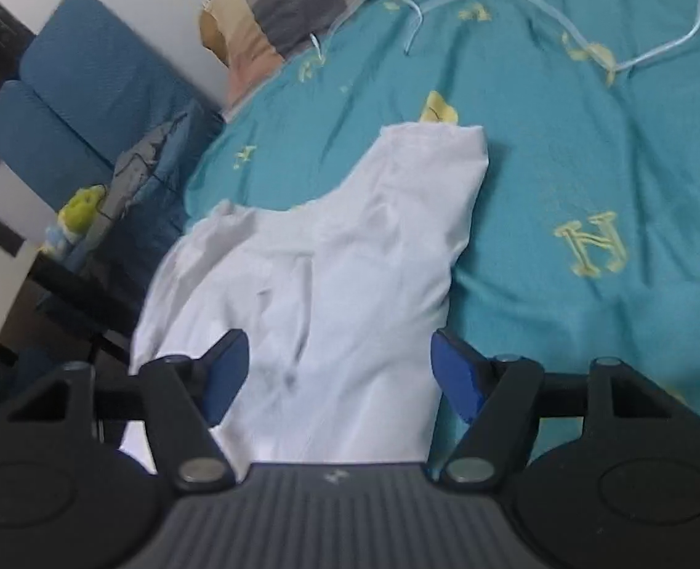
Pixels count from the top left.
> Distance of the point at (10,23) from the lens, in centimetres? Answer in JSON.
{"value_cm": 99.6}
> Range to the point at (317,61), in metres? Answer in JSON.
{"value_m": 0.675}
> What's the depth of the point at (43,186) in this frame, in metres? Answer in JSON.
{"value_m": 1.302}
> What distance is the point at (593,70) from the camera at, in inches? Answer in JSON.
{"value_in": 12.0}
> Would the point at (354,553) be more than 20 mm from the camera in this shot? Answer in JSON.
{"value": true}
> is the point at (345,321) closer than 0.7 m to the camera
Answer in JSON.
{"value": true}
